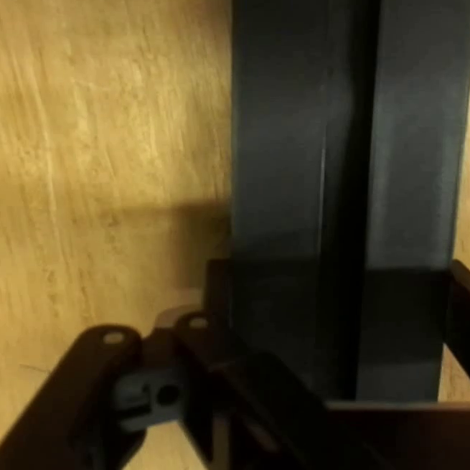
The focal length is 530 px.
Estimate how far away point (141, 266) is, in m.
0.18
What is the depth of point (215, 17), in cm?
15.7
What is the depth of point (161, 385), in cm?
11.5
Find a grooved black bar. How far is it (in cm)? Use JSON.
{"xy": [428, 22], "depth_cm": 13.1}
